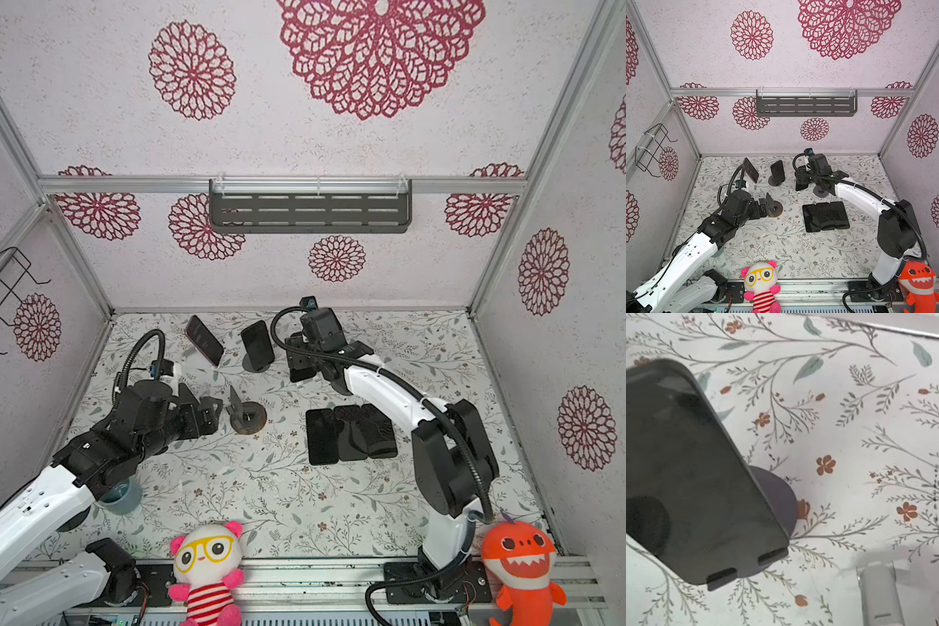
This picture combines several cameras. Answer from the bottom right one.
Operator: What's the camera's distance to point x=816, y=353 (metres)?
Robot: Looks like 0.381m.
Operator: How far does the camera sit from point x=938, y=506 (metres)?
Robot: 0.289m from the camera.
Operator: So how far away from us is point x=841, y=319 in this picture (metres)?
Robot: It's 0.394m away.
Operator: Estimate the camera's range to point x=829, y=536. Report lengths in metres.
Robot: I'd say 0.300m.
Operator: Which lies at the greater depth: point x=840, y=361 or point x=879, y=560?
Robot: Point x=840, y=361, by depth.
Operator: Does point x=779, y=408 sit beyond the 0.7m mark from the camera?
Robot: nope
